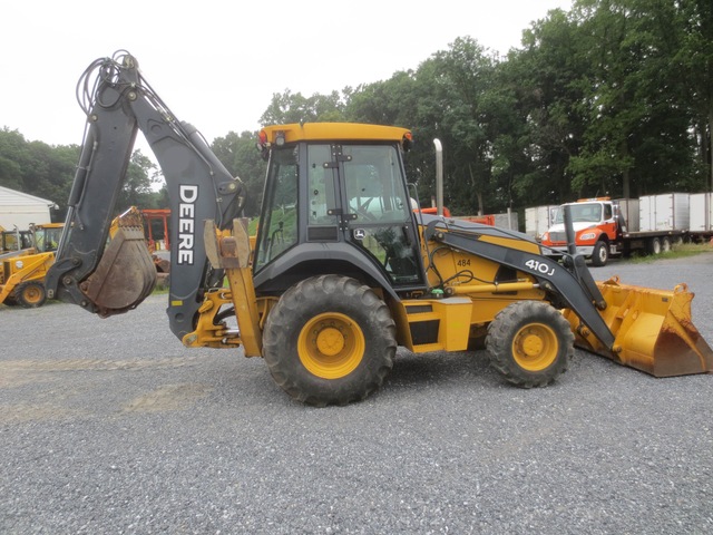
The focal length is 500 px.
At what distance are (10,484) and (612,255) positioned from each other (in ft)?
63.1

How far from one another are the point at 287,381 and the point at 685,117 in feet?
112

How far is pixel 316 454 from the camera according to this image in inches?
133

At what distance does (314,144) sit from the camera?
4.47m

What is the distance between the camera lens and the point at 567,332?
4.62 m

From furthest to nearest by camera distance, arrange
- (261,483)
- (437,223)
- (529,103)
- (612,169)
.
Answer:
(529,103)
(612,169)
(437,223)
(261,483)

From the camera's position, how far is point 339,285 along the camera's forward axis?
167 inches

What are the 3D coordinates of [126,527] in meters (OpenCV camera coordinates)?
(-1.20, 1.35, 2.61)

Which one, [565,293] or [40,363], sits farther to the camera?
[40,363]

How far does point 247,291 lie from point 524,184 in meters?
32.6

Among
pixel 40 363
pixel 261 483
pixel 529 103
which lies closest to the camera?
pixel 261 483

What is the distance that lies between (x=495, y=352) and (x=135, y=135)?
3.85m

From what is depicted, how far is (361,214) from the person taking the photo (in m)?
4.57

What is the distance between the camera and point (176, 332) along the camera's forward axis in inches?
182

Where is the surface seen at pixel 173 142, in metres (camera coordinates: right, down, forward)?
(-1.66, -1.14, 4.56)

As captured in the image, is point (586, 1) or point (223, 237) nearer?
point (223, 237)

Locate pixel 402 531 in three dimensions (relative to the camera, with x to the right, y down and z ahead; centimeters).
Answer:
(23, 133, 253)

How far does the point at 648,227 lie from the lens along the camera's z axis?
21703 mm

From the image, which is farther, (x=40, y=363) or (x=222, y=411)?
(x=40, y=363)

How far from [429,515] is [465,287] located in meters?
2.68

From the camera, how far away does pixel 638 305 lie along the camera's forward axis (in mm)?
5062

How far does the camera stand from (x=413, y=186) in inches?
188

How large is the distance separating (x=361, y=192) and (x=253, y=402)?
6.96 feet
